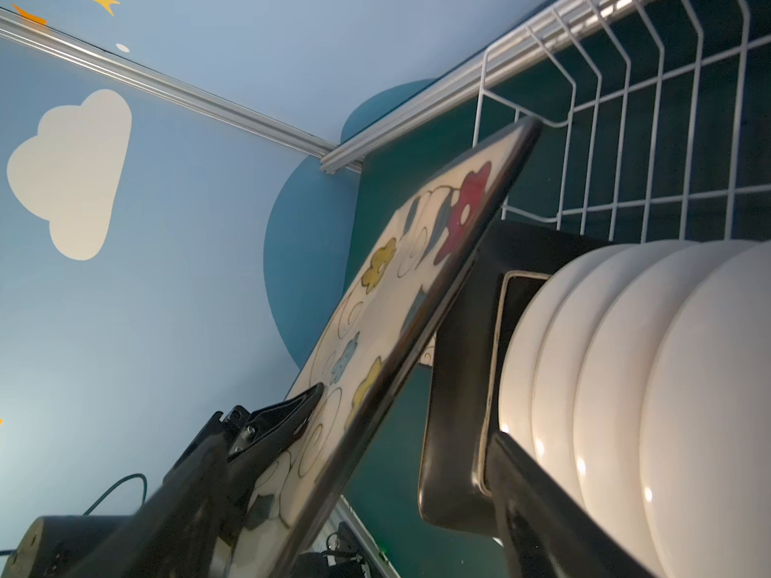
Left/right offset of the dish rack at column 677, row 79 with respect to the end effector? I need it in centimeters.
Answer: right 29.3
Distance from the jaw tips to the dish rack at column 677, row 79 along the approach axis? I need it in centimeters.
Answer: 27.3
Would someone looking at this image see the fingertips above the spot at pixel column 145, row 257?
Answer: no
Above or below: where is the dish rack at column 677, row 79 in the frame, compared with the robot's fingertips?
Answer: above
